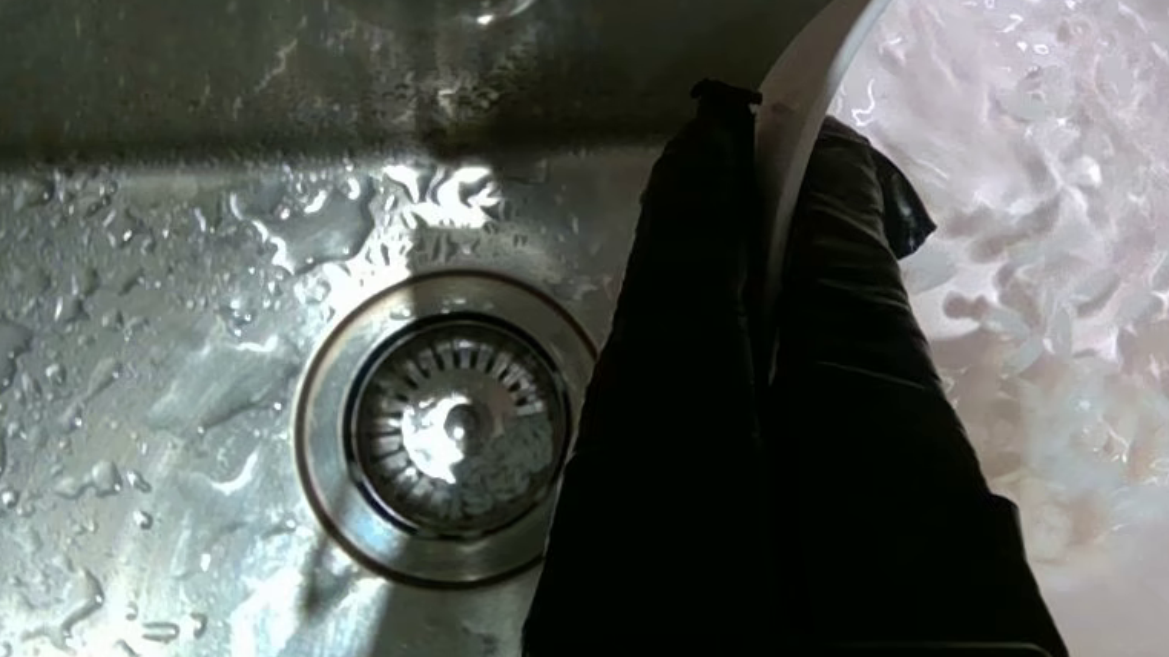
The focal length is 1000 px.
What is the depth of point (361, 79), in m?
0.333
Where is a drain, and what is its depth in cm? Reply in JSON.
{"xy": [450, 370], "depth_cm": 38.9}
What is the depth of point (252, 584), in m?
0.364
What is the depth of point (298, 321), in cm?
38.2
